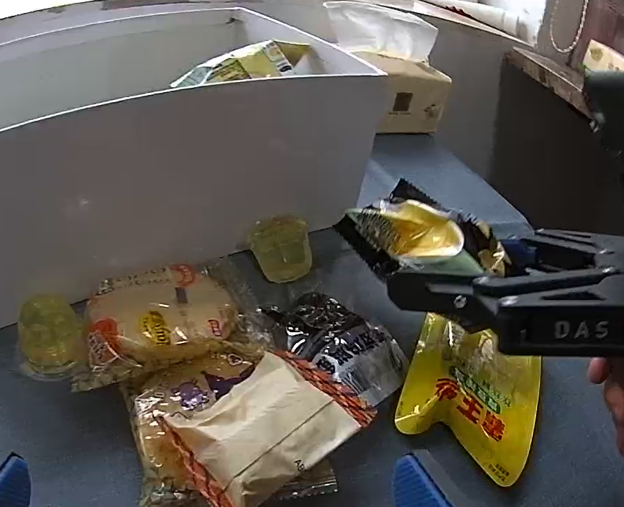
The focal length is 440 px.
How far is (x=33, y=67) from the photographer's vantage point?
0.294m

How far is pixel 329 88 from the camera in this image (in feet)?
0.801

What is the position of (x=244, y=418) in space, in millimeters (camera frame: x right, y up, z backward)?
(-25, -65, -163)

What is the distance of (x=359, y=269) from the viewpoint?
0.988 feet

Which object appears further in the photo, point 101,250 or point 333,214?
point 333,214

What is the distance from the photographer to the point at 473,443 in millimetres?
201

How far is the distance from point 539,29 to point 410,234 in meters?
0.692

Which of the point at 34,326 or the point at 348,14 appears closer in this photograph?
the point at 34,326

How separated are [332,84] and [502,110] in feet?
2.026

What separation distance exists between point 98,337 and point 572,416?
0.949ft

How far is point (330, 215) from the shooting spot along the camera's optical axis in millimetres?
321

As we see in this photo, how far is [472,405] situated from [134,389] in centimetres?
16.6

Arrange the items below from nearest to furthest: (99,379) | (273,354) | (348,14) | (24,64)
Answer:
(99,379) < (273,354) < (24,64) < (348,14)

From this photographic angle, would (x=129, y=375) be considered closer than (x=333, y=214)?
Yes

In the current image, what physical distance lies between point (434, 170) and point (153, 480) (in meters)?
0.387

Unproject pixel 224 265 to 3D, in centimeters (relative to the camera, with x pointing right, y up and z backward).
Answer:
(-5.0, -0.6, -25.1)

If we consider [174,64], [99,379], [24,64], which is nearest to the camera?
[99,379]

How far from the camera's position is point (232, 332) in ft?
0.689

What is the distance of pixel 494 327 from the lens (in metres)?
0.155

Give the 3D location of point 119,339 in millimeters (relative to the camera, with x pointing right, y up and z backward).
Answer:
(-85, -38, -181)

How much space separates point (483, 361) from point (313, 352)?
0.100 m

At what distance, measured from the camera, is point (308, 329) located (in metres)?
0.236

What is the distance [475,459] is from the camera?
20.1 cm
